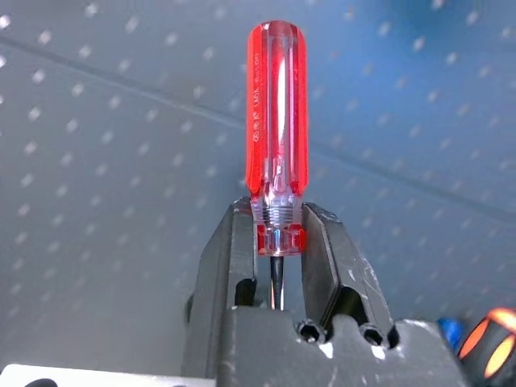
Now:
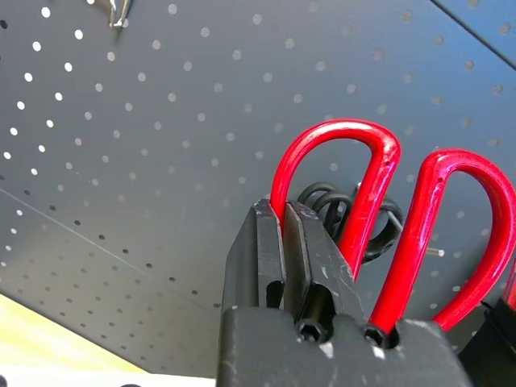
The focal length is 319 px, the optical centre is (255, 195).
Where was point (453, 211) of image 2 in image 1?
hidden
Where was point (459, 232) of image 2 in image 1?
hidden
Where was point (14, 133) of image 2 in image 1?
out of view
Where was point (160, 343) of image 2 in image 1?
out of view
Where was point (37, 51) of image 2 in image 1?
out of view
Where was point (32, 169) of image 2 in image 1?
out of view
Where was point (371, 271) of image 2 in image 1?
hidden
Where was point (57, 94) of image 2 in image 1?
out of view
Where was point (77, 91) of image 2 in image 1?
out of view
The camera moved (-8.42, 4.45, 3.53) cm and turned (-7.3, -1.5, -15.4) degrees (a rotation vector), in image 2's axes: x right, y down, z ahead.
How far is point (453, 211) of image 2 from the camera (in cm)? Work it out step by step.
Match in image 1: hidden, so can't triangulate
Estimated depth ≈ 22.8 cm
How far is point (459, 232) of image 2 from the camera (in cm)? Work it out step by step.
Match in image 1: hidden, so can't triangulate
Estimated depth ≈ 23.4 cm
